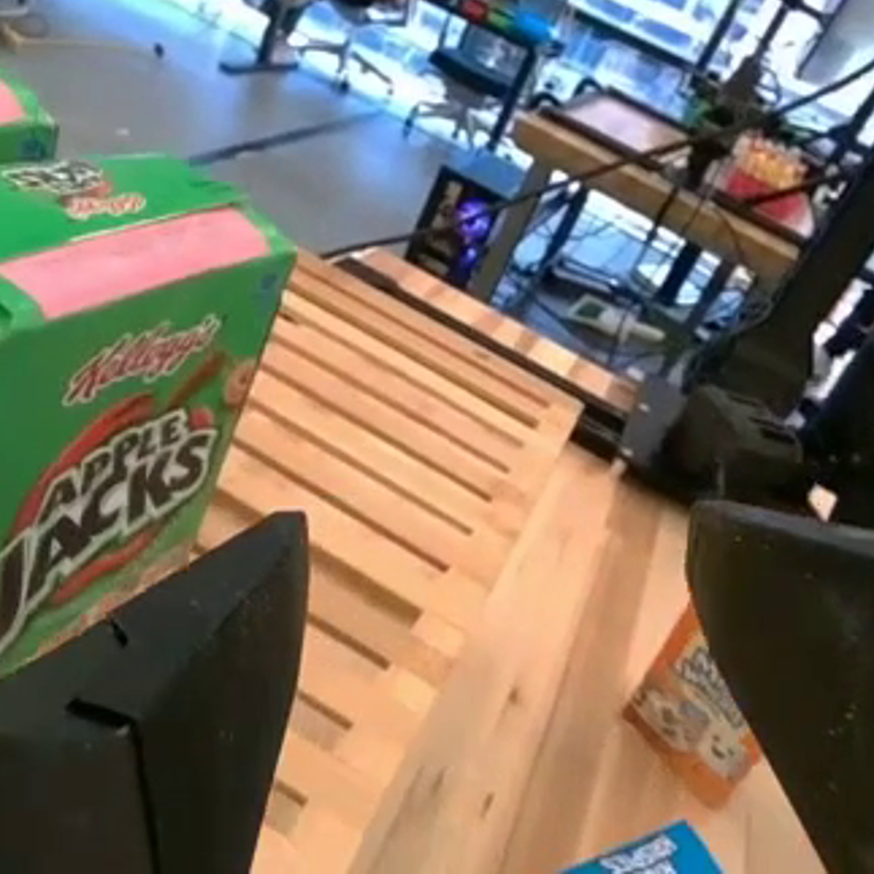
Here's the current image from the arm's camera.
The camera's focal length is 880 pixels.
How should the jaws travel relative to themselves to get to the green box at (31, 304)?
6.1 cm left, then 2.7 cm up, then 1.5 cm forward
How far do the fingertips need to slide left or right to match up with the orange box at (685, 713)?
14.3 cm right
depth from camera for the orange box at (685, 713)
49.5 cm
